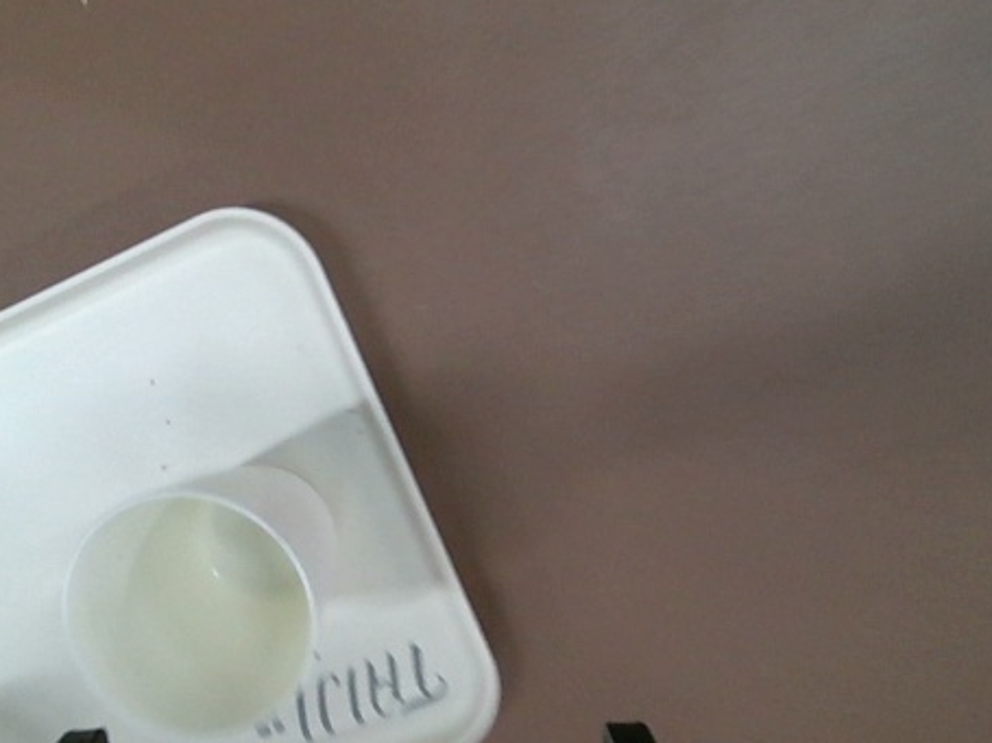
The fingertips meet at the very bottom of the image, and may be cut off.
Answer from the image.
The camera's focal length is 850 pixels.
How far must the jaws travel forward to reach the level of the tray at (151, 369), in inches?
6.1 in
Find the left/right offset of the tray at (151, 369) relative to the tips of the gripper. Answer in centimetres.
8.5 cm left
